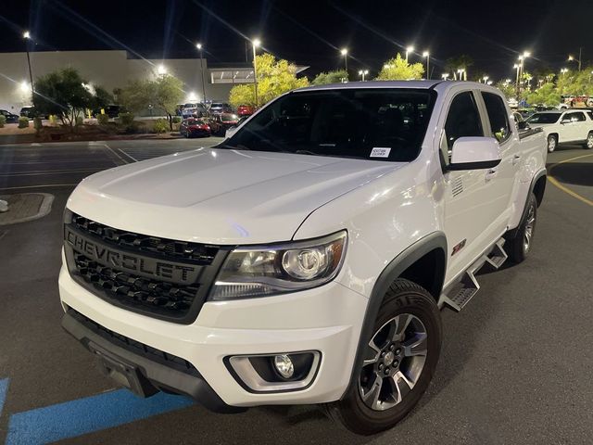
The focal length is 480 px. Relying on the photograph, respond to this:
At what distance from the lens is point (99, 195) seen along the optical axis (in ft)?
8.21

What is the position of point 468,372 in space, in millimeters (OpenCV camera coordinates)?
(1132, 986, 3184)

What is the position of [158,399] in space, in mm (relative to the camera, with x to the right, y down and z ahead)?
(-851, 1091, 2988)

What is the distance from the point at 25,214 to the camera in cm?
789

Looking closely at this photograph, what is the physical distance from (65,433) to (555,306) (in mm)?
3865

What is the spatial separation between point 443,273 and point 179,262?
1.69 m

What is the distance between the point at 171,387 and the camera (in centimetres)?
208

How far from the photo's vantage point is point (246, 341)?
1.98 metres

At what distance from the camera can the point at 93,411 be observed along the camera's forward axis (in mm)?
2850

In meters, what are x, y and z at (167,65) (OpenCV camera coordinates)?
(-19.04, -23.13, 71.19)

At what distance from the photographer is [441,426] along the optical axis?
8.69 ft

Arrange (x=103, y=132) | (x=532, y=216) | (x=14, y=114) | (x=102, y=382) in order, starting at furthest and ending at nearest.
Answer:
1. (x=14, y=114)
2. (x=103, y=132)
3. (x=532, y=216)
4. (x=102, y=382)

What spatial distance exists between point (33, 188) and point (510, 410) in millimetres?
10864

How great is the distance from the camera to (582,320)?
12.8 feet

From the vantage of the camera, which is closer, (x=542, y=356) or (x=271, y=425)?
(x=271, y=425)

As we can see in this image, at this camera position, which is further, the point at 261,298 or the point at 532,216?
the point at 532,216

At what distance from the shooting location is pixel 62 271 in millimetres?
2789

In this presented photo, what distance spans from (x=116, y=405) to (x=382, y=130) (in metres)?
2.44

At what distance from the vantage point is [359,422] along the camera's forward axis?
2.41 metres

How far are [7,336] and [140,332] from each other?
7.64ft

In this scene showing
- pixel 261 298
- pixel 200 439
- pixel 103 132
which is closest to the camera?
pixel 261 298

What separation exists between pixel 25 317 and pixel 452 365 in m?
3.47
